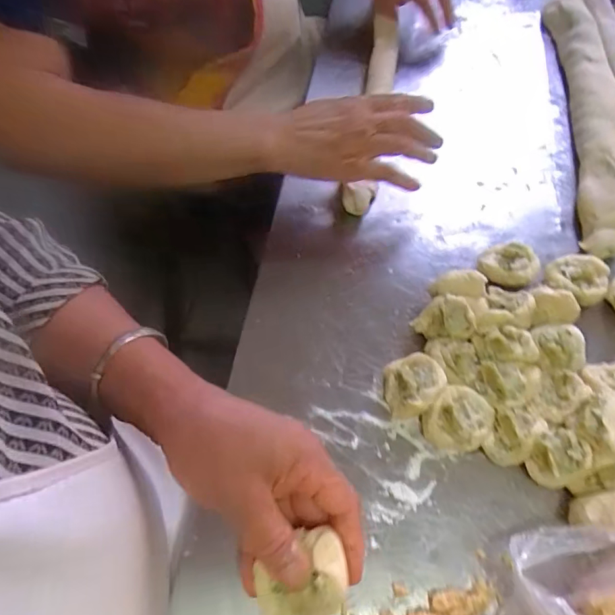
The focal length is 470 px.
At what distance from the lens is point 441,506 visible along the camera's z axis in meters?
0.349

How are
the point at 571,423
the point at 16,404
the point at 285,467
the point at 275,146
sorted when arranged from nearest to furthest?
1. the point at 16,404
2. the point at 285,467
3. the point at 571,423
4. the point at 275,146

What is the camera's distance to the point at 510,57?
57.7 centimetres

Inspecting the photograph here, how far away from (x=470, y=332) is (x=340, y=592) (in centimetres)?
21.8

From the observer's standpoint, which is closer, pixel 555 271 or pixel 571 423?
pixel 571 423

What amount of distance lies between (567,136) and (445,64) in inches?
7.14

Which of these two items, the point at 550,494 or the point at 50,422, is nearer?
the point at 50,422

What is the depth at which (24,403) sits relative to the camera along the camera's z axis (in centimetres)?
21.2

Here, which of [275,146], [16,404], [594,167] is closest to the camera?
[16,404]

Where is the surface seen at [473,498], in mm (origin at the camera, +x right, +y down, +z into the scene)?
(127, 145, 352)

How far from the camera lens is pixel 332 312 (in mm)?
435

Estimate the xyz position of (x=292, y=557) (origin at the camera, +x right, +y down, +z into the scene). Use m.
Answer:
(-0.008, 0.141, 0.265)

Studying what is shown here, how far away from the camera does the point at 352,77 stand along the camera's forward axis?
570 millimetres

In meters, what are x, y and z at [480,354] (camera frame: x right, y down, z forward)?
(0.142, 0.038, 0.374)

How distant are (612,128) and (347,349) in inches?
14.36

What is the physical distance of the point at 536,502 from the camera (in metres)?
0.350

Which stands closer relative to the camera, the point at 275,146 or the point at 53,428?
the point at 53,428

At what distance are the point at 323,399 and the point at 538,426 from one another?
0.552ft

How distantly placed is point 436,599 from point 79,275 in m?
0.326

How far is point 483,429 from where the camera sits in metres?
0.353

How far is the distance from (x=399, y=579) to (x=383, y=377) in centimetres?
14.6

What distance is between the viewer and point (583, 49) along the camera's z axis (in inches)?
20.56

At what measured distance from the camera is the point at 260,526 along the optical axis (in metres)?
0.258
